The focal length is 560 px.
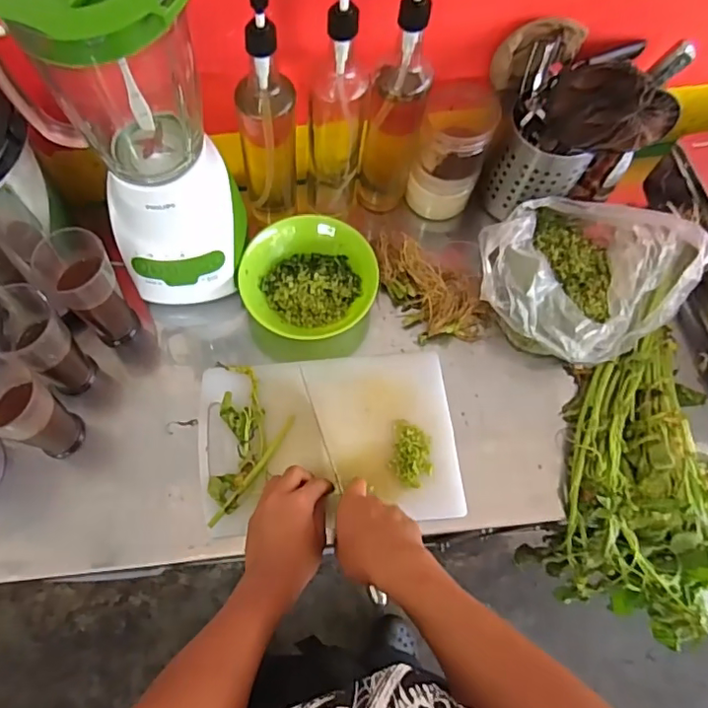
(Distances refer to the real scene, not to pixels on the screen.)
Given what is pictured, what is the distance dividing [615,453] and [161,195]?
0.587 m

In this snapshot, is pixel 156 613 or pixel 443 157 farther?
pixel 156 613

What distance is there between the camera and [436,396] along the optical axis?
0.702m

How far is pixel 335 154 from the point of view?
27.71 inches

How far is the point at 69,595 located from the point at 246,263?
3.504 feet

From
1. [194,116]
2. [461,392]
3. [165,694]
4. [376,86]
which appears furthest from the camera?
[461,392]

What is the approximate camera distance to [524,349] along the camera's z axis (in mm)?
730

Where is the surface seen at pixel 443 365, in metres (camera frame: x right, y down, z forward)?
(0.109, 0.016, 0.725)

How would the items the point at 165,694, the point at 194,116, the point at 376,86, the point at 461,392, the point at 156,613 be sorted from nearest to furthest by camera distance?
the point at 165,694 < the point at 194,116 < the point at 376,86 < the point at 461,392 < the point at 156,613

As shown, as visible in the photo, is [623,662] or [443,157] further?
[623,662]

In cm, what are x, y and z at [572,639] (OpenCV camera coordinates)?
(50.2, 67.0, 135.1)

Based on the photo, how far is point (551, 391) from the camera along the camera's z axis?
2.386 ft

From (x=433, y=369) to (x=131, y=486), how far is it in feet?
1.327

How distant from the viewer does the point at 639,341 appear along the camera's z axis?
2.336ft

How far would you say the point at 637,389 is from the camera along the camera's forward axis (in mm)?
695

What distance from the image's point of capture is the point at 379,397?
2.267 feet

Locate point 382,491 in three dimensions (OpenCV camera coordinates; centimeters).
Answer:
(3.0, 16.2, 65.6)

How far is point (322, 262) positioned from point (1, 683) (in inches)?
50.53

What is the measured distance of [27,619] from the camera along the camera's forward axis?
124.6 centimetres

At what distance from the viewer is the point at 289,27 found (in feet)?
1.978

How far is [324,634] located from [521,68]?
47.86 inches

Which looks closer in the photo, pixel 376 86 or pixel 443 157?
pixel 376 86

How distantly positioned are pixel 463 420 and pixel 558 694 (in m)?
0.342
